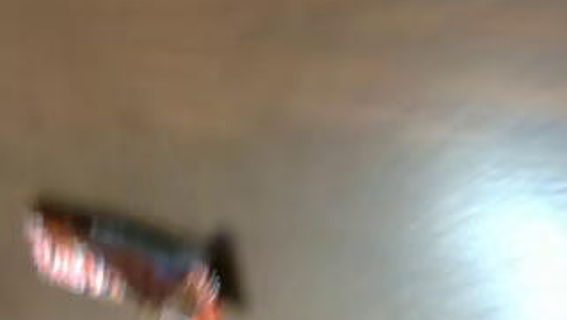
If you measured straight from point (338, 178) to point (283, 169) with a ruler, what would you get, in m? 0.029 m.
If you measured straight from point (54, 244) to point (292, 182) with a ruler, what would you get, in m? 0.193 m.
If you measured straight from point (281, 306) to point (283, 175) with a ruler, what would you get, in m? 0.078 m.
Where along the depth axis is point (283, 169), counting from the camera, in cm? 27.4 cm.
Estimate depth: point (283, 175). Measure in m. 0.275 m.
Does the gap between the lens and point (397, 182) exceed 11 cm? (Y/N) Y.
